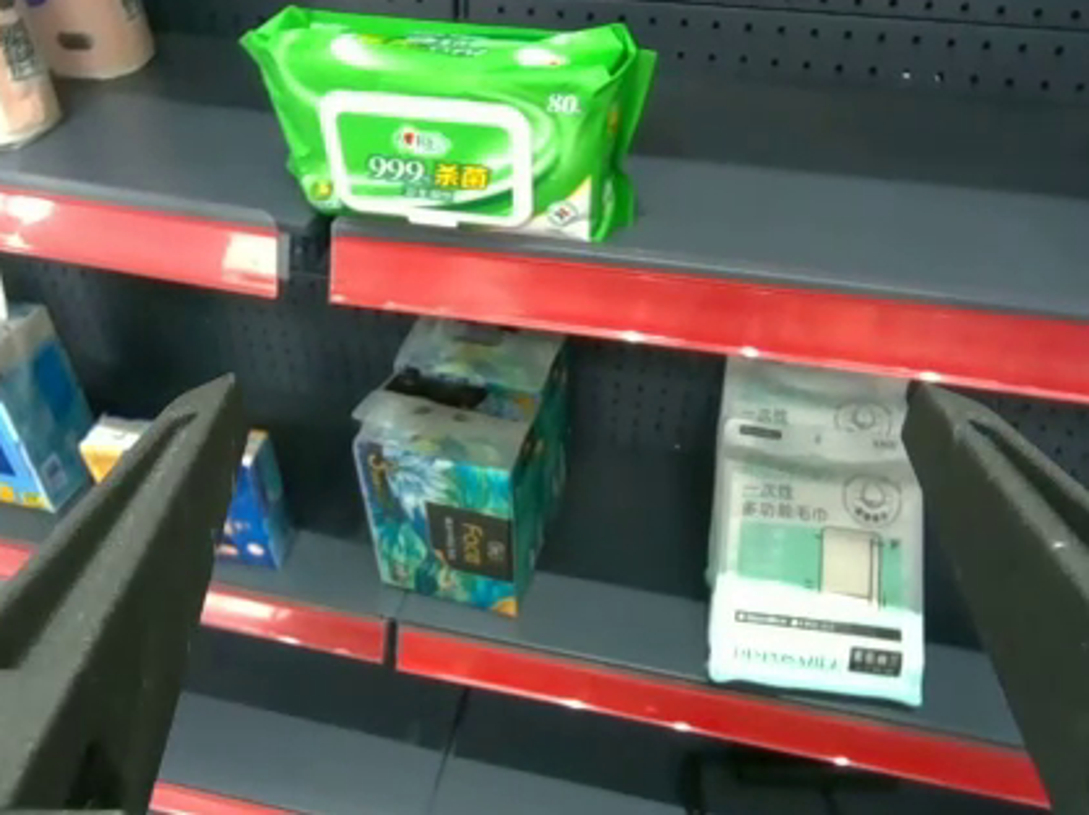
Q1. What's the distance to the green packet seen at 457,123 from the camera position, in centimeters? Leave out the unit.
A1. 42.7

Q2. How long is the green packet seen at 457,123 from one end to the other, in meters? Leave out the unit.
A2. 0.187

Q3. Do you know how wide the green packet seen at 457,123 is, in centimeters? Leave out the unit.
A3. 10.2

